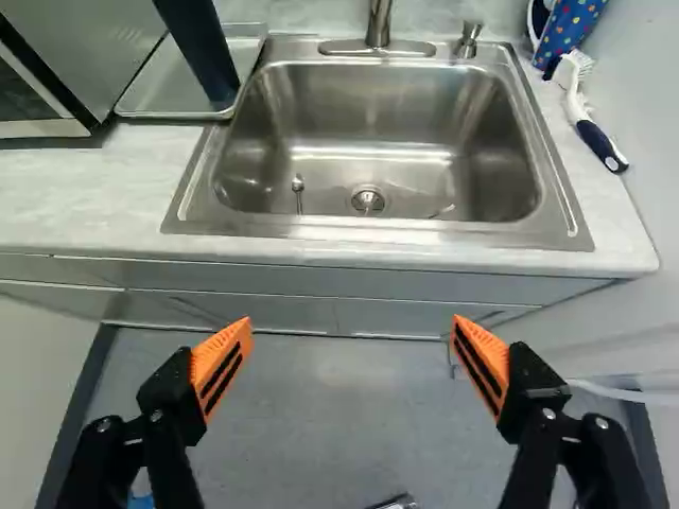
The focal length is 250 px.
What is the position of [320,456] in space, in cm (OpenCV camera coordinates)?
(-11.1, 75.1, 98.9)

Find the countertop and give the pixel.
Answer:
(86, 203)

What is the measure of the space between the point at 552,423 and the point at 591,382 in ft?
1.983

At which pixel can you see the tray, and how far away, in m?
(160, 98), 0.479 m

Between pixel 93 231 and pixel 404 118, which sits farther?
pixel 404 118

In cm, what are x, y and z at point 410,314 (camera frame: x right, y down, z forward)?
(15.5, 12.7, 64.7)

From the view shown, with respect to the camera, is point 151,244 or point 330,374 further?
point 330,374

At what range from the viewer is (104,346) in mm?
1137

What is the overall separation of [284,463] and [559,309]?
3.517 ft

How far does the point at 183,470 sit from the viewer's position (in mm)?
86

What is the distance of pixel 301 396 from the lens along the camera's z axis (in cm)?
107.7

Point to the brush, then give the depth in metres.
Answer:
(596,132), 0.425 metres

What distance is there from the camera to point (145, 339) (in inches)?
46.08

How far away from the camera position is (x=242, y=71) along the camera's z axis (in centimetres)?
52.7

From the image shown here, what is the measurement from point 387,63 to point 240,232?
0.499 m

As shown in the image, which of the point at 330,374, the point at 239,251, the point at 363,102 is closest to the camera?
the point at 239,251

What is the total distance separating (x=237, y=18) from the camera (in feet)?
1.931

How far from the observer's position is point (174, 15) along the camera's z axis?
37.8 cm

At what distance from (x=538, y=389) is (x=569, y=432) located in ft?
0.059

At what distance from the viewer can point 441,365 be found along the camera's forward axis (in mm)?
1117

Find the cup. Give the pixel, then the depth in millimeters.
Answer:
(199,51), 421 millimeters
